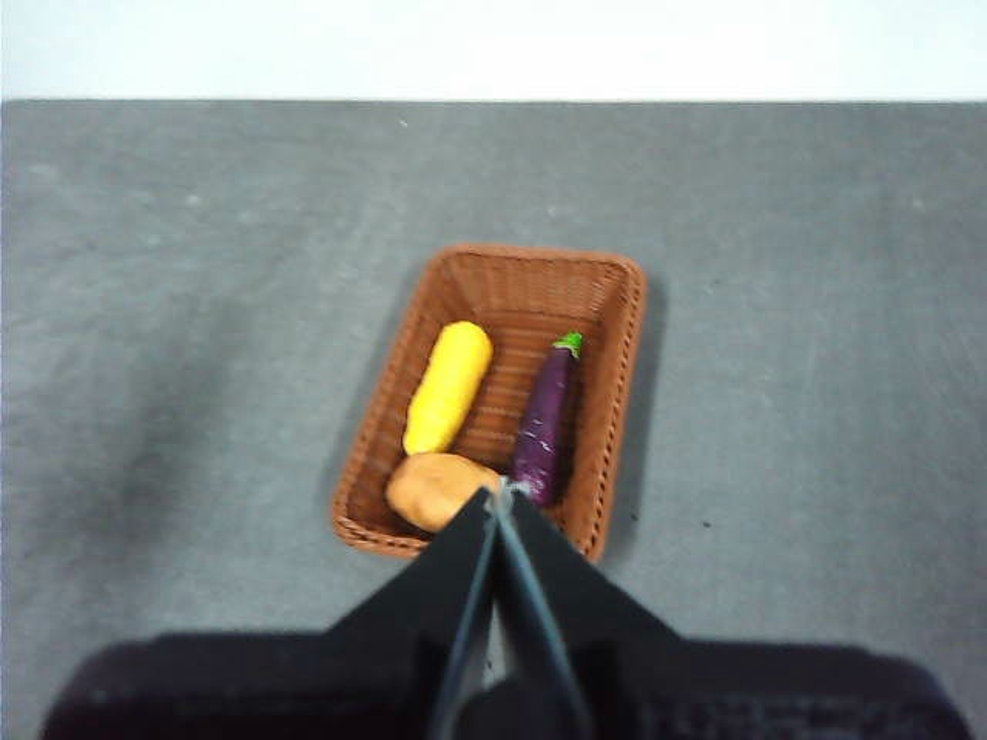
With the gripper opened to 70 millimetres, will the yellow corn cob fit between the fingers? yes
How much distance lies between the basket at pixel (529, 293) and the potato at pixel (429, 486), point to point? 223 millimetres
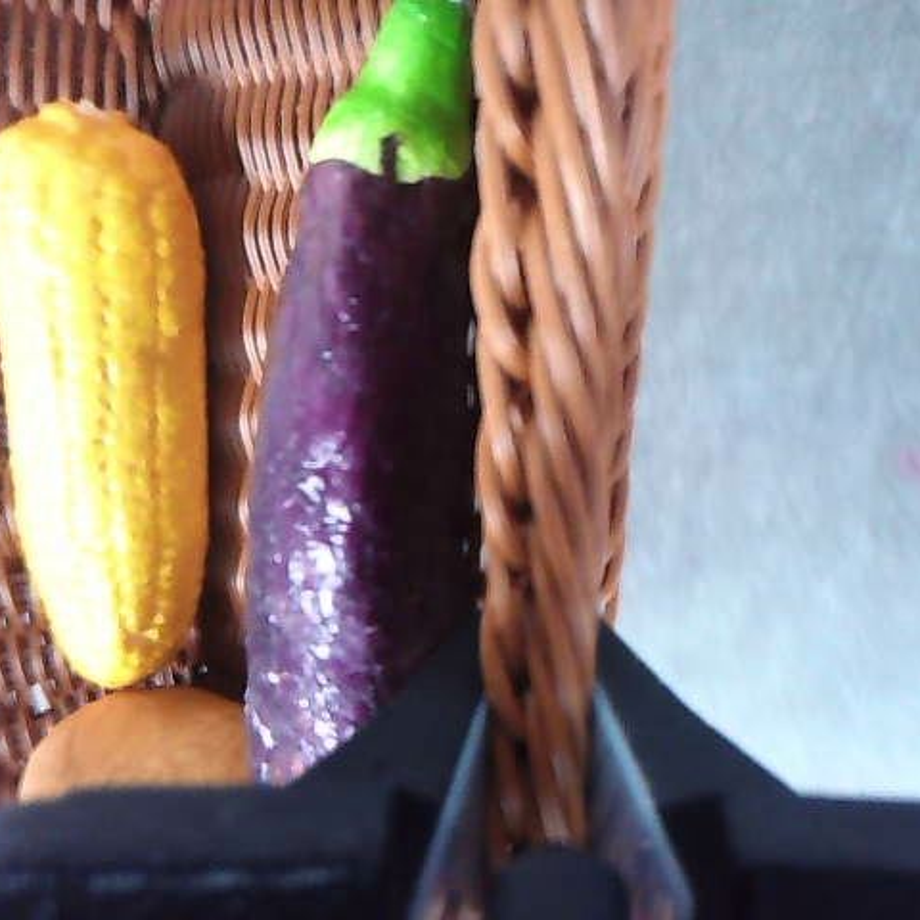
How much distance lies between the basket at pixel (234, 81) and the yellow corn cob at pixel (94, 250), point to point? 49 millimetres
